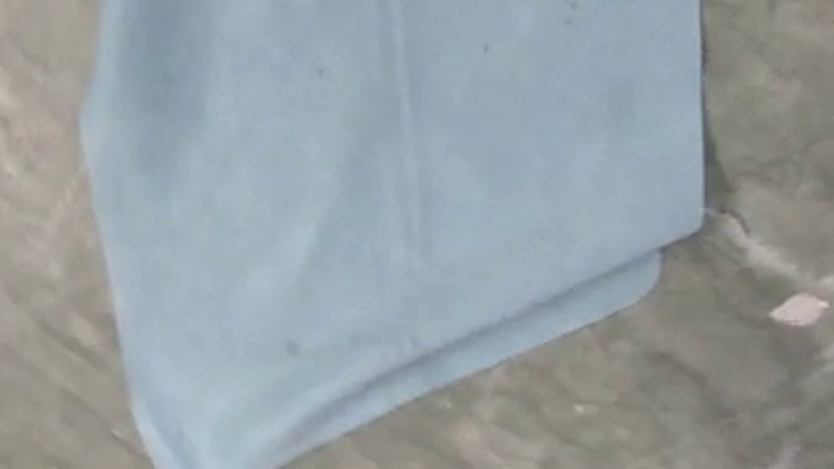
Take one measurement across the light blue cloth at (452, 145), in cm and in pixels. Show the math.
Real span: about 13.6 cm
Edges: (90, 170), (702, 128)
Apparent span = sqrt((702 - 90)^2 + (170 - 128)^2) = 613 px
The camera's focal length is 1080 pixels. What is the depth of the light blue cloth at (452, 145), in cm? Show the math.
Distance = focal length * real span / apparent span = 1080 * 13.6 / 613 = 24.0 cm
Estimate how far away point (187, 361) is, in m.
0.25
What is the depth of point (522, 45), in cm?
23.0
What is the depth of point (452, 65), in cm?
23.1
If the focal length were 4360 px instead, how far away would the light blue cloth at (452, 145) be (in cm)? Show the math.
Distance = focal length * real span / apparent span = 4360 * 13.6 / 613 = 96.7 cm
